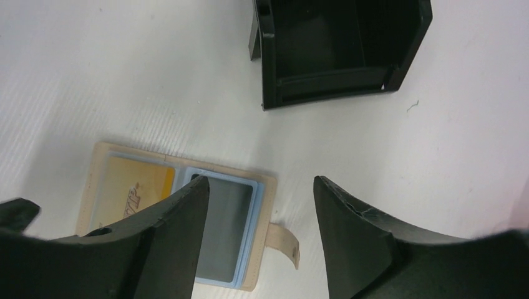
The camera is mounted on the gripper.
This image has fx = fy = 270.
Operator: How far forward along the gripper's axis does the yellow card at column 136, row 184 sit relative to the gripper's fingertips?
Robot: Roughly 0.041 m ahead of the tips.
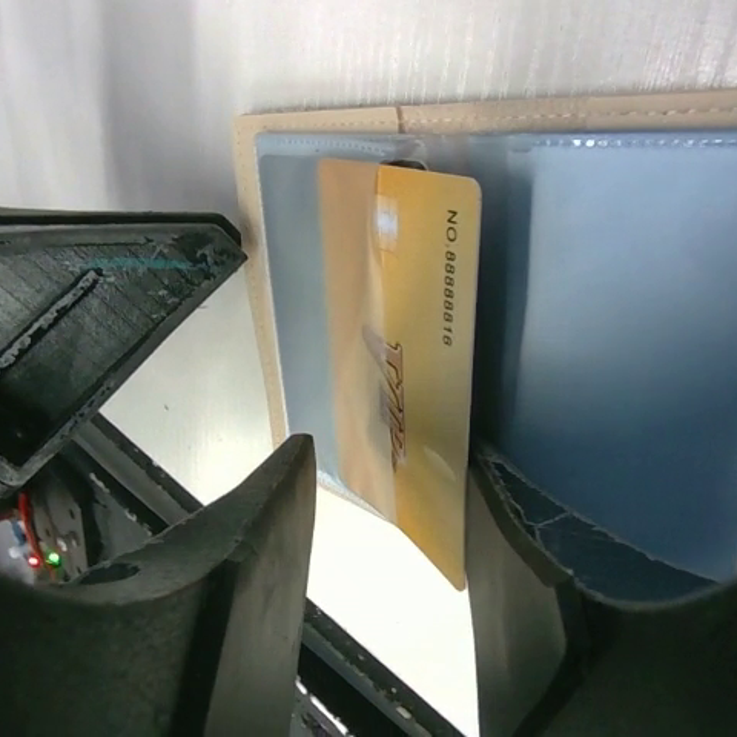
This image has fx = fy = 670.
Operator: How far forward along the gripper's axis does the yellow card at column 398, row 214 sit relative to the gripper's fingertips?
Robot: Roughly 0.024 m ahead of the tips.
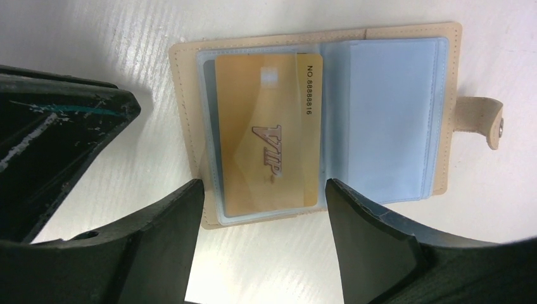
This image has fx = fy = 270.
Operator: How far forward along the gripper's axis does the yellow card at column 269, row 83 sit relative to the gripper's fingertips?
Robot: Roughly 0.032 m ahead of the tips.
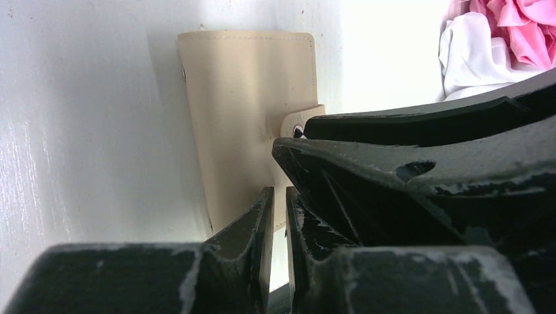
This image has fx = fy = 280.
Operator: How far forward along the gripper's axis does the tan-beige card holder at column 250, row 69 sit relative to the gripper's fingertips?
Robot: Roughly 0.032 m ahead of the tips.
